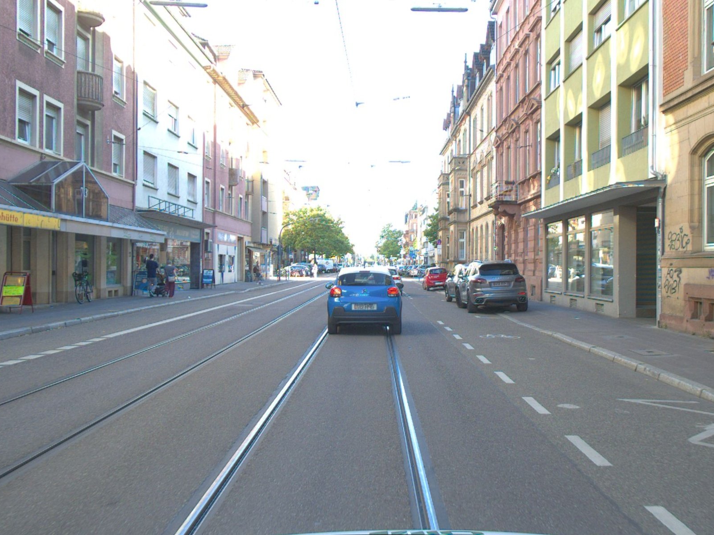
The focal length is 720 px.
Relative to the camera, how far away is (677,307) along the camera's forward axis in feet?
53.9

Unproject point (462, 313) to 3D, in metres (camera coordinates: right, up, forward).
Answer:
(3.43, -1.43, 23.15)

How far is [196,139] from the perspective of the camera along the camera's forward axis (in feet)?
146

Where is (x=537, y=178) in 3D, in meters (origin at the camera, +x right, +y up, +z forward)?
(7.71, 3.61, 30.38)

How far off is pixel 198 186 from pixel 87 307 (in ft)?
67.3

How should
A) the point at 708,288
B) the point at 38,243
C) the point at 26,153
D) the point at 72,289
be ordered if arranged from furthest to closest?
the point at 72,289
the point at 38,243
the point at 26,153
the point at 708,288

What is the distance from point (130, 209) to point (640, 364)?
26.2 metres

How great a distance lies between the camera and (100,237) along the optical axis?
1154 inches

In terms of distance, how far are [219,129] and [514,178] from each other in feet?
76.3

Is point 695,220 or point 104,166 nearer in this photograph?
point 695,220

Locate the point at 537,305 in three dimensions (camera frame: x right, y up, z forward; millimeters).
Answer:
(6667, -1338, 26290)

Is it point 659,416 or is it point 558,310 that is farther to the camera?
point 558,310

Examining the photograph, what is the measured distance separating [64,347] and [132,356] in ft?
7.92

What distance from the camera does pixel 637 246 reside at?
797 inches

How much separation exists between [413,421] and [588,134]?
18.2m

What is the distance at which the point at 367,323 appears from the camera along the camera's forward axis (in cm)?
1575

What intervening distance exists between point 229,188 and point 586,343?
42796 millimetres

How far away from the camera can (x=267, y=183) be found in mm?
68989

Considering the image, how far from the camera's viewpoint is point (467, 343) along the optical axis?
14.3 m

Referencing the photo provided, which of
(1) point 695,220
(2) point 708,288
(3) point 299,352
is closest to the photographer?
(3) point 299,352

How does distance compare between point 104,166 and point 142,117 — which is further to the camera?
point 142,117

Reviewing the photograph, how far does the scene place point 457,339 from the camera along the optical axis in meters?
15.3

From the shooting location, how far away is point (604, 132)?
900 inches
